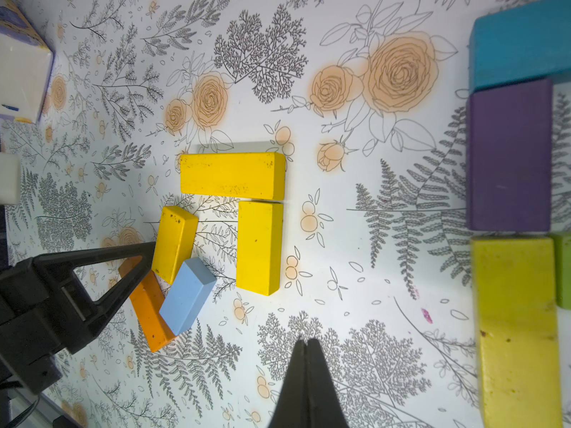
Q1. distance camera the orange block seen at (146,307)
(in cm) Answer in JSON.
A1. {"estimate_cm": 23.7}

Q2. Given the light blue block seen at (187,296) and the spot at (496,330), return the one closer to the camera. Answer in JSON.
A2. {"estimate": "spot at (496,330)"}

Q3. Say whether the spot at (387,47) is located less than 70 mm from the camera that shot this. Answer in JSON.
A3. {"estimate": false}

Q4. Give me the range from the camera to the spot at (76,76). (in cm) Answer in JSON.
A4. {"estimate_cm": 30.6}

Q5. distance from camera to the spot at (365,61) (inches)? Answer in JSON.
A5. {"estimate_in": 5.6}

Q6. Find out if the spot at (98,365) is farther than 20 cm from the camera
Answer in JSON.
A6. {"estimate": true}

